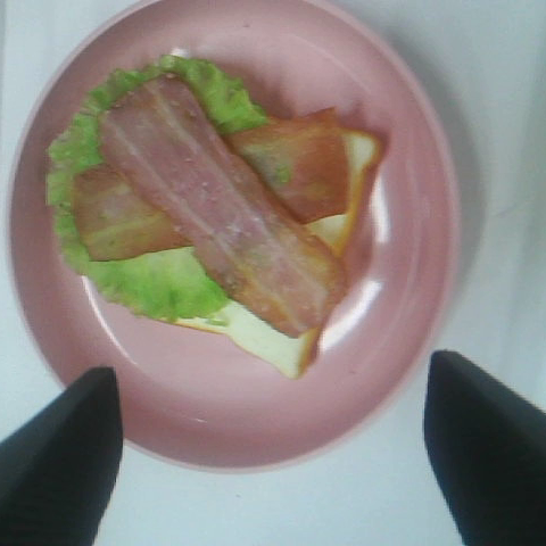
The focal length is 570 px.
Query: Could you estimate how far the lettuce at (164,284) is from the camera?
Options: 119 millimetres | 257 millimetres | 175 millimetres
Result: 257 millimetres
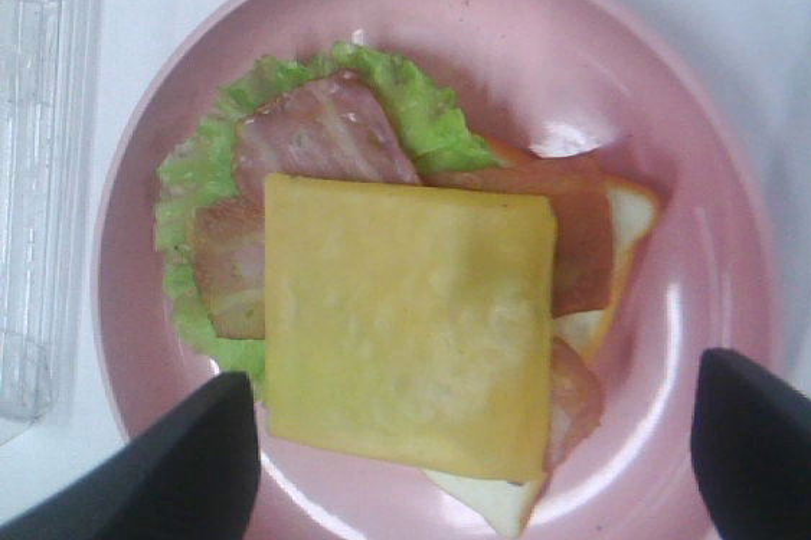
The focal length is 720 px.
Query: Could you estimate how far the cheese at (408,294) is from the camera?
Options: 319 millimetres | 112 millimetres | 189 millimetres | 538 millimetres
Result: 189 millimetres
